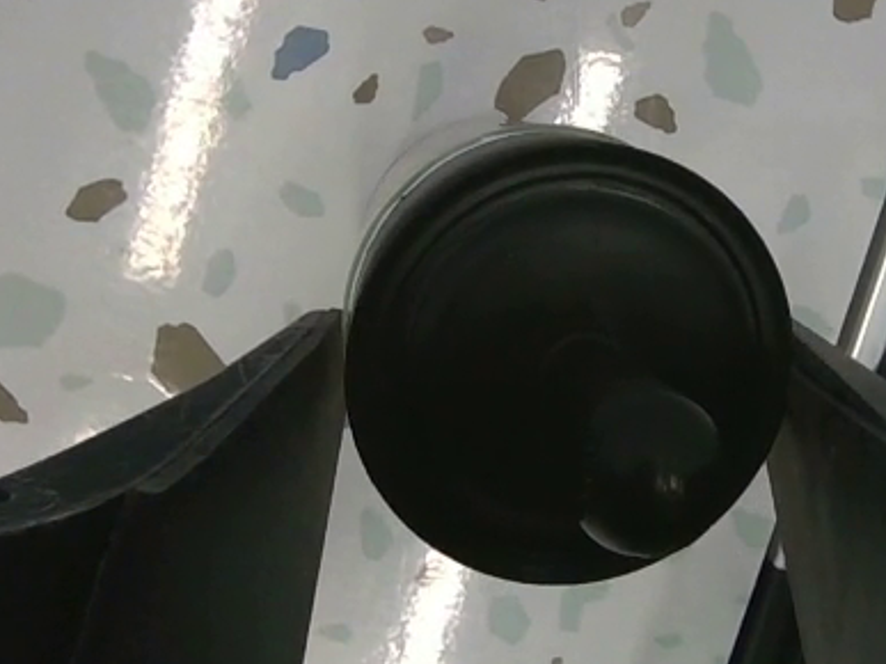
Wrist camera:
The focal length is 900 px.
Quick one: is the black knobbed lid under 3 cm wide?
(A) No
(B) Yes
Answer:
A
How far does the camera sit from the black knobbed lid?
(A) 5.8 cm
(B) 12.1 cm
(C) 1.3 cm
(D) 2.7 cm
Answer:
B
